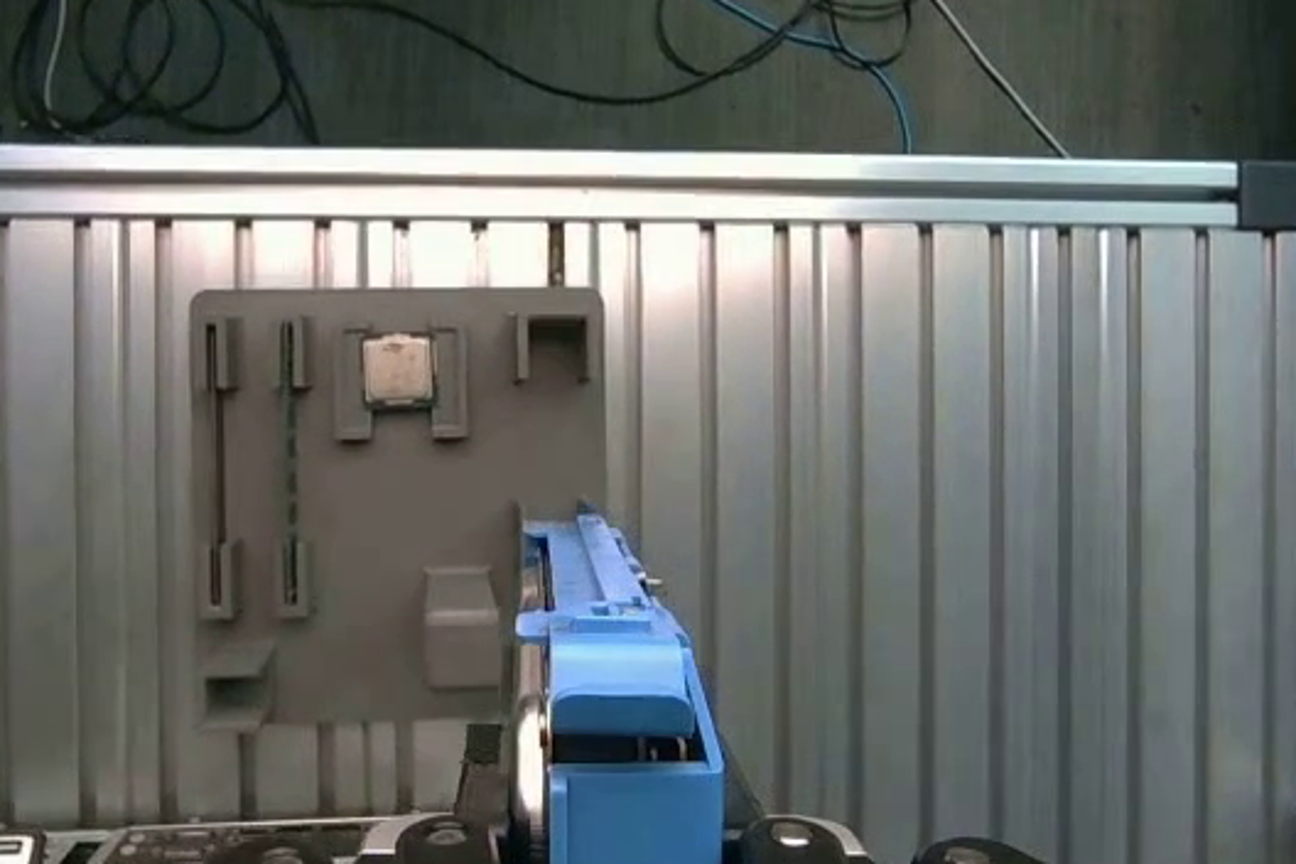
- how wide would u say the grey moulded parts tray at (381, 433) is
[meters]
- 0.188 m
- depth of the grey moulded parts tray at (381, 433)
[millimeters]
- 486 mm
